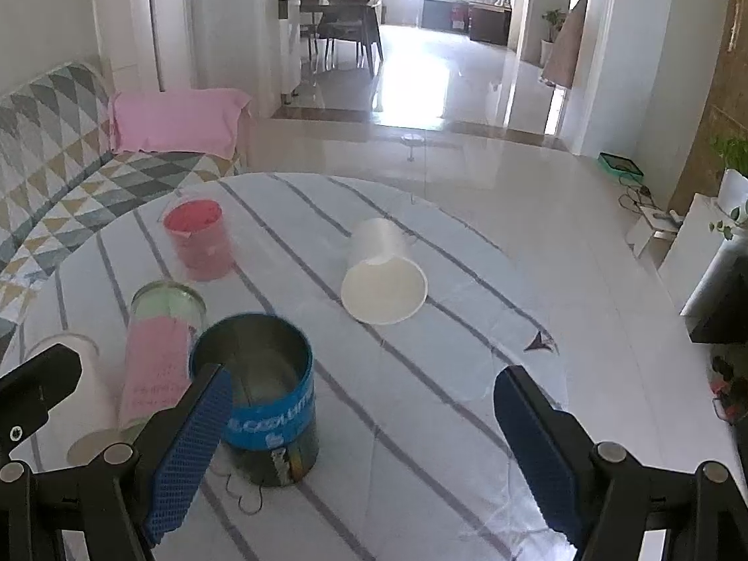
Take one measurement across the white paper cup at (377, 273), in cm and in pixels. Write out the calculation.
Actual size ≈ 6.4 cm
Opposite edges: (340, 294), (408, 257)
Size in the image = √((408 − 340)² + (294 − 257)²) = 77 px
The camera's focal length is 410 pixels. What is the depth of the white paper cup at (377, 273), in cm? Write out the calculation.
Depth = focal length × actual size ÷ size in the image = 410 × 6.4 ÷ 77 = 34.1 cm
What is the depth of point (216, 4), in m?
2.074
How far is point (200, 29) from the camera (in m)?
2.184
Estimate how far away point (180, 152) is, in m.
1.345
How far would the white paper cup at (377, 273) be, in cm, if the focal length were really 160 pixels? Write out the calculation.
Depth = focal length × actual size ÷ size in the image = 160 × 6.4 ÷ 77 = 13.3 cm
